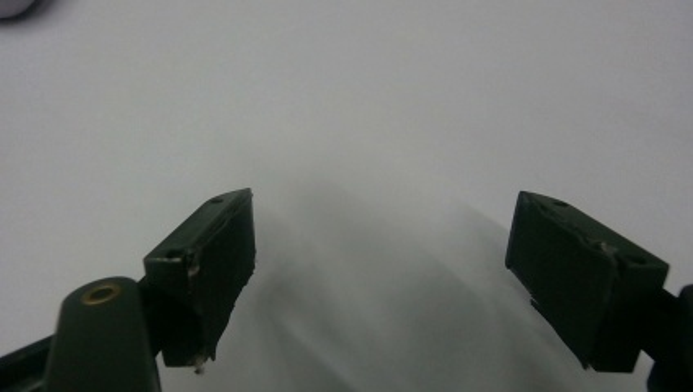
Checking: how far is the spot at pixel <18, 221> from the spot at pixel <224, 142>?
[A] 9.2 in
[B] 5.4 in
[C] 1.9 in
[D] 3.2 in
[D]
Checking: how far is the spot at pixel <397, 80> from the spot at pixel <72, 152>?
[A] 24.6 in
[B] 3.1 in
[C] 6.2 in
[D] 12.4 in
[C]
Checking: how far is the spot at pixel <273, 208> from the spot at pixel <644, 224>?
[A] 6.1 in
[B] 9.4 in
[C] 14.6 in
[A]
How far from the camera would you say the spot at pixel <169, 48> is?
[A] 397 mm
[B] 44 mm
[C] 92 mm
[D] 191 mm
[D]
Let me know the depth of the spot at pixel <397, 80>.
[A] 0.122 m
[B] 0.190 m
[B]
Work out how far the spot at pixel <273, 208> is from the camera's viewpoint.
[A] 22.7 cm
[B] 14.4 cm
[B]
